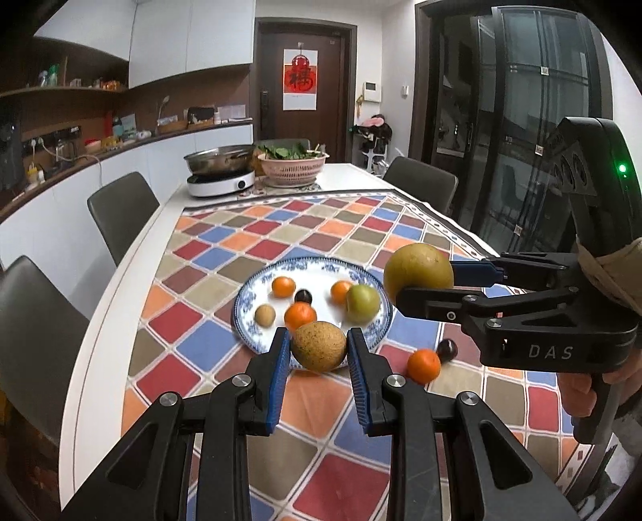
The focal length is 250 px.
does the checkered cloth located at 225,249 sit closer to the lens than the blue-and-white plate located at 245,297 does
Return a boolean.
false
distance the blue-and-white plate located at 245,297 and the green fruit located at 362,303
Estimated: 16.6 cm.
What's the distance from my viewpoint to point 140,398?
20.5 cm.
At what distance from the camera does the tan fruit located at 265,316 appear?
The camera is 30.4 cm from the tan fruit located at 265,316.
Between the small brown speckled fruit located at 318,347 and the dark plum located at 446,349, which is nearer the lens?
The small brown speckled fruit is the nearer one.
